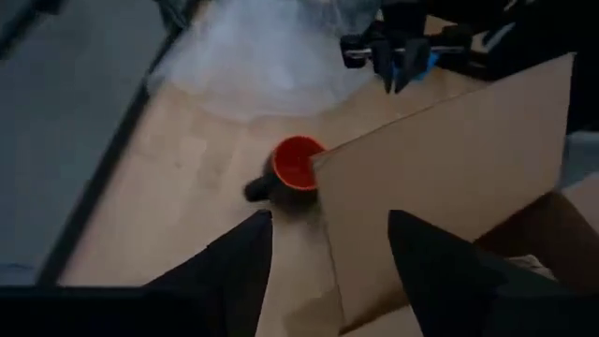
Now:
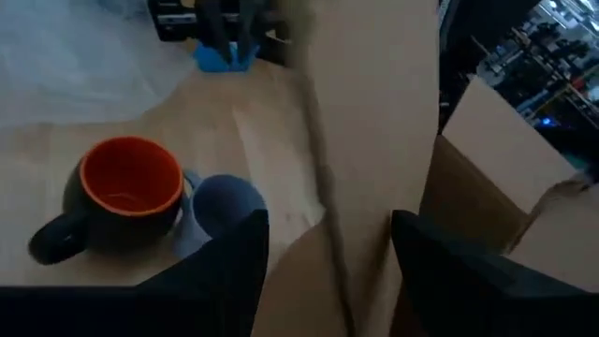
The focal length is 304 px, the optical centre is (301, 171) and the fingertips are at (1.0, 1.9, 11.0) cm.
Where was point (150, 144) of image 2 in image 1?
[313, 142]
